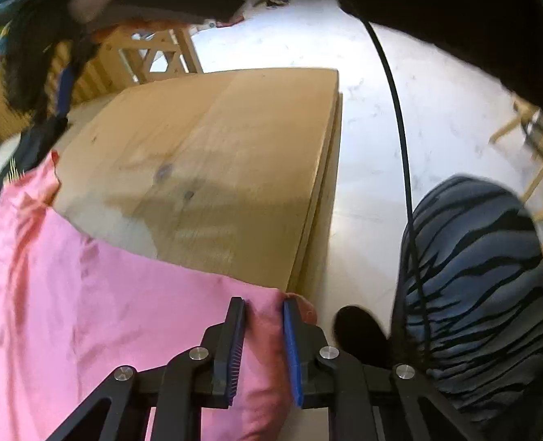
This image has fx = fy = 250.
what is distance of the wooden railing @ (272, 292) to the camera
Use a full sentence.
There isn't a wooden railing in this view.

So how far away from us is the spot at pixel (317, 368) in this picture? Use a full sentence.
The spot at pixel (317, 368) has a depth from the camera of 71 mm.

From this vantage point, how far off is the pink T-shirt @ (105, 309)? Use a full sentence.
In this image, the depth of the pink T-shirt @ (105, 309) is roughly 123 mm.

